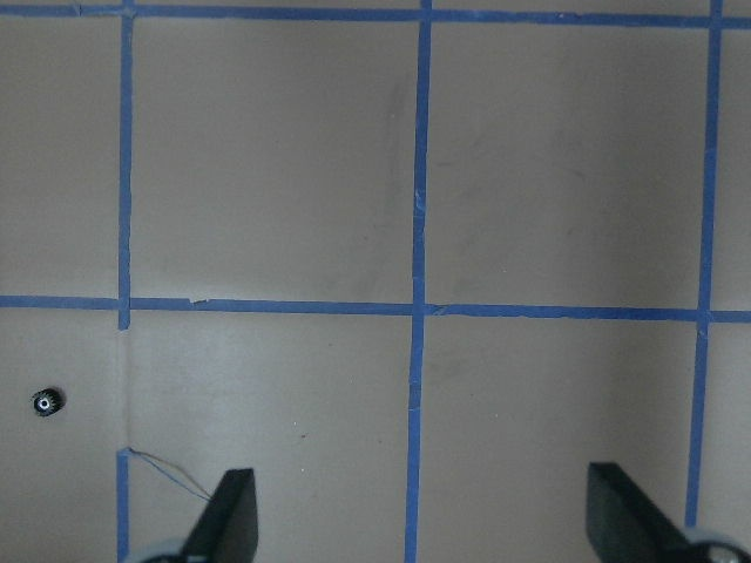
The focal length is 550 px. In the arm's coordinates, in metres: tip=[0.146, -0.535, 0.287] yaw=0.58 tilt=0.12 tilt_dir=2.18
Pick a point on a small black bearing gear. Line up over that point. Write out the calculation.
Small black bearing gear: at (48, 401)
Going straight down, the gripper lands at: (395, 354)
Gap right in the image ≈ -0.290 m
Gap up in the image ≈ -0.032 m
Image right, in the arm's axes = (cos(yaw), sin(yaw)) = (cos(0.58), sin(0.58)) = (0.836, 0.548)
Image up, in the arm's axes = (-sin(yaw), cos(yaw)) = (-0.548, 0.836)
Move = gap right × image right + gap up × image up = -0.290 × (0.836, 0.548) + (-0.032) × (-0.548, 0.836) = (-0.225, -0.186) m
New position = tip + move = (0.146, -0.535) + (-0.225, -0.186) = (-0.079, -0.721) m
Distance to move = √((-0.225)² + (-0.186)²) = 0.292 m
Lined up already (within 0.02 m)? 0.292 ≥ 0.02, so no
